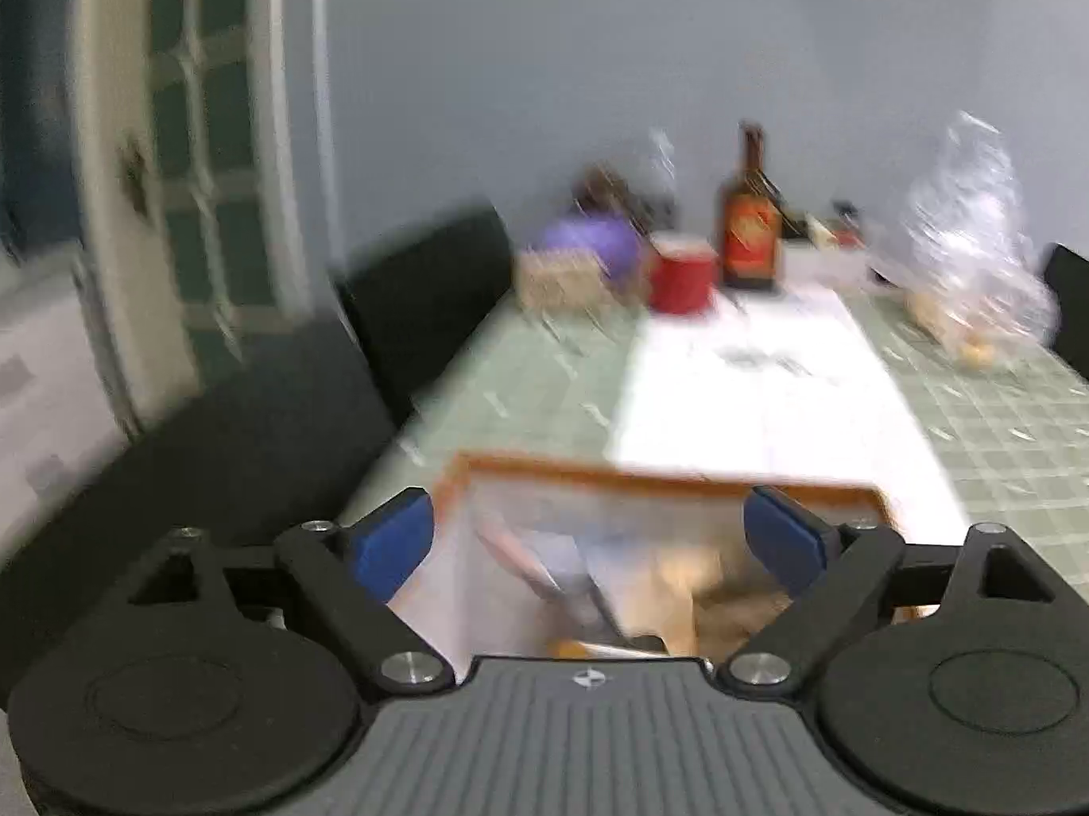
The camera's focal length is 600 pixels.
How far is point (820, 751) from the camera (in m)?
0.049
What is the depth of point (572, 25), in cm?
90.8
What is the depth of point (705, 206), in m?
1.005
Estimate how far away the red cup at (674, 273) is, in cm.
80.6
